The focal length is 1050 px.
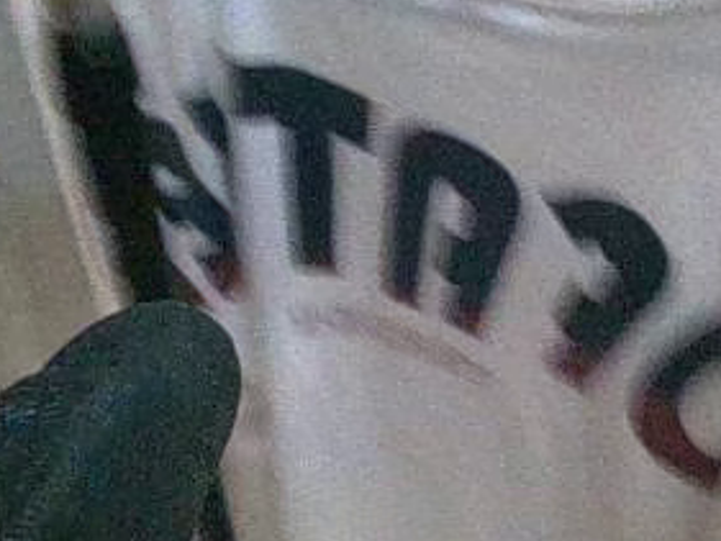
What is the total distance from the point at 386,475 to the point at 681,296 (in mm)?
242

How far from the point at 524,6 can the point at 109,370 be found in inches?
12.65

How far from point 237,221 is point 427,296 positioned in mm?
97

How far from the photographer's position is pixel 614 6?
1.196 feet

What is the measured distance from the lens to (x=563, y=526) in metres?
0.558

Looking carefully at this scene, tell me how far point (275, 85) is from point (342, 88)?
29 mm

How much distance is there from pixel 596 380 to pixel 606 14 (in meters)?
0.184

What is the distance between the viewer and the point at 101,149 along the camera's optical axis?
1.267 ft

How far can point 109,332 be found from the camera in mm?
95

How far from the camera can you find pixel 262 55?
43.3 centimetres

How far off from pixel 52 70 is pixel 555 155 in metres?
0.191

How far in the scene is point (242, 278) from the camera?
0.530 m

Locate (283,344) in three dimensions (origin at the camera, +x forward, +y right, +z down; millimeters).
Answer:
(546, -38, 39)

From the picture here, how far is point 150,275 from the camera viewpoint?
16.70 inches

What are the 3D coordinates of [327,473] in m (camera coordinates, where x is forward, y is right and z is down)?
(0.606, -0.018, 0.118)

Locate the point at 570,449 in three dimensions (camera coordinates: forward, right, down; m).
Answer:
(0.516, 0.107, 0.091)

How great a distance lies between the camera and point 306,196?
0.483 meters

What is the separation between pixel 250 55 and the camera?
1.429 ft
